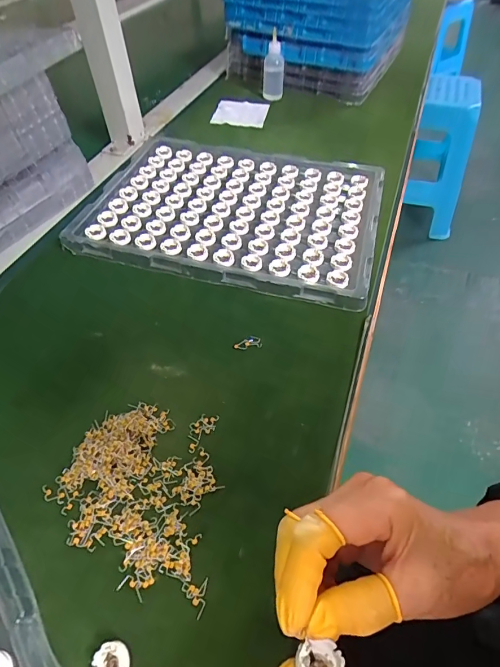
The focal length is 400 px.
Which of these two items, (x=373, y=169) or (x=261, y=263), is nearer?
(x=261, y=263)

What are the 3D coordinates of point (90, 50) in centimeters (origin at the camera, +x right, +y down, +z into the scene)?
(-21.2, -37.5, 53.2)

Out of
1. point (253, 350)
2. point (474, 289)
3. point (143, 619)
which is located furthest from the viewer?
point (474, 289)

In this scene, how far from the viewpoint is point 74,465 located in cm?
30.4

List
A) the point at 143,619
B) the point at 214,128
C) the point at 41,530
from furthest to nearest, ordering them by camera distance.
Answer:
1. the point at 214,128
2. the point at 41,530
3. the point at 143,619

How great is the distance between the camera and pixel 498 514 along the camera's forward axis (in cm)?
25.5

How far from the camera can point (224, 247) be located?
452 mm

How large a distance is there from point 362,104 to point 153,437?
68.3 centimetres

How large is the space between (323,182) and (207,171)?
6.36 inches

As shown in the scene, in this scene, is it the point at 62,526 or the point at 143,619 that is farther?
the point at 62,526

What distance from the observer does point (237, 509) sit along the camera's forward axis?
11.36 inches

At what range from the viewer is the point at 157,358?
372mm

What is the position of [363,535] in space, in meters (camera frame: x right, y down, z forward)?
(0.055, 0.098, 0.195)

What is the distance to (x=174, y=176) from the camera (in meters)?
0.549

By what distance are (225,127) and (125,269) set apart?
368 mm

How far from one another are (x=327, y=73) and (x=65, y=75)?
44.8 cm

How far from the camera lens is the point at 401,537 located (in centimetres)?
19.6

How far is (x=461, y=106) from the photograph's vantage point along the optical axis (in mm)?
1285

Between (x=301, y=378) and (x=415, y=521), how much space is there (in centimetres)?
17.0

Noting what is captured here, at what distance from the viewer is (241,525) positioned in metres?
0.283

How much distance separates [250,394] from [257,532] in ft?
0.363

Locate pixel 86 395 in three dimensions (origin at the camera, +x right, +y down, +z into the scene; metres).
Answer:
(-0.142, 0.054, 0.348)

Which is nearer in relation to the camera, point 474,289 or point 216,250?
point 216,250
